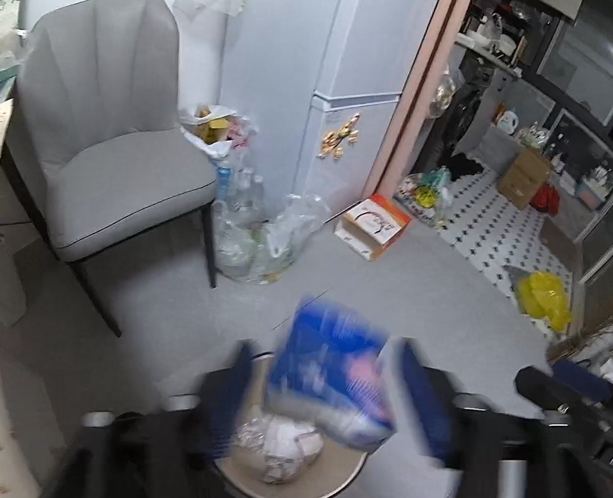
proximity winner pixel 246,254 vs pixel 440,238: pixel 246,254
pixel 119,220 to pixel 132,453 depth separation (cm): 46.8
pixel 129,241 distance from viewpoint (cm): 100.9
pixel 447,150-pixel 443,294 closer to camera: pixel 443,294
